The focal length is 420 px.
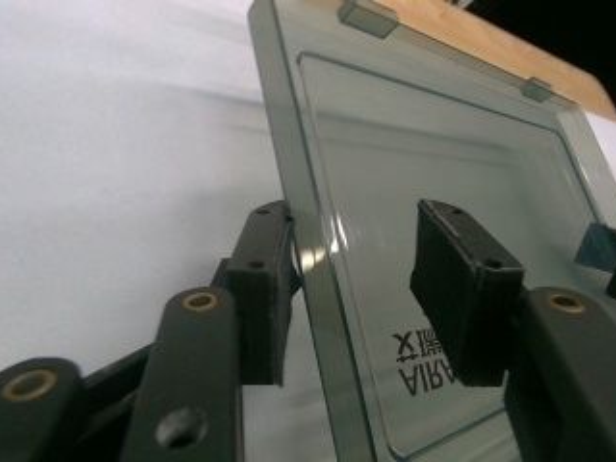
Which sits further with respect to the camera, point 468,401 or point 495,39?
point 495,39

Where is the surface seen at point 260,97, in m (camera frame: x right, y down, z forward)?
(-0.018, -0.051, 0.161)

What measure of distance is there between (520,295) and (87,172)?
10.9 centimetres

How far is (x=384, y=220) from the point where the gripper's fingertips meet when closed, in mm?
53

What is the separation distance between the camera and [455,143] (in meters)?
0.215

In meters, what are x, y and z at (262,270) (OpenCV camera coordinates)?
(-0.008, 0.007, 0.075)

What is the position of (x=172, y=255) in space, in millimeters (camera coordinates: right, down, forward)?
(-37, 7, 116)

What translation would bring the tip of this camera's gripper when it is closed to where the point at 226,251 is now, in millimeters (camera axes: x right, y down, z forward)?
(-35, 4, 14)

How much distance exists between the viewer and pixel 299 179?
128 mm

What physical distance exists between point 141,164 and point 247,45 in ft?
0.251

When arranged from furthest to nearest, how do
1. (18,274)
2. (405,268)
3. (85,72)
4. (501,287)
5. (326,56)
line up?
(326,56)
(405,268)
(85,72)
(18,274)
(501,287)

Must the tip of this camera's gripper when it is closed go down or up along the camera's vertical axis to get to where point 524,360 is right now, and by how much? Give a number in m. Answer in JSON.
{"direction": "down", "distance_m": 0.021}

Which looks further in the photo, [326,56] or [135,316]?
[326,56]

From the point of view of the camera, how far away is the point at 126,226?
0.368 ft

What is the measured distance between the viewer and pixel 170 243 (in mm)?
117

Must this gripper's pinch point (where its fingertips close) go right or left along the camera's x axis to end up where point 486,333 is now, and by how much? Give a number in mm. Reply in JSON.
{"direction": "right", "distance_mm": 23}

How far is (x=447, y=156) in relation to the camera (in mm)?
206

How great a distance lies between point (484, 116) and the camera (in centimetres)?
24.4

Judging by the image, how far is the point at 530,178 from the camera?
0.249m

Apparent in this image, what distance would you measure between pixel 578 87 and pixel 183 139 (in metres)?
0.497

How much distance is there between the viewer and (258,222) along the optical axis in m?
0.099

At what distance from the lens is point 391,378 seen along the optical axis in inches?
4.81

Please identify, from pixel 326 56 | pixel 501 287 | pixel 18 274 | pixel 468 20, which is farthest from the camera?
pixel 468 20

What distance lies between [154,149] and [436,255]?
0.286 feet

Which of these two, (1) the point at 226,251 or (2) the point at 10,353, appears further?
(1) the point at 226,251

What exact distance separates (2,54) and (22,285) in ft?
0.216

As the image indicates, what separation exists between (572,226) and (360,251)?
180mm
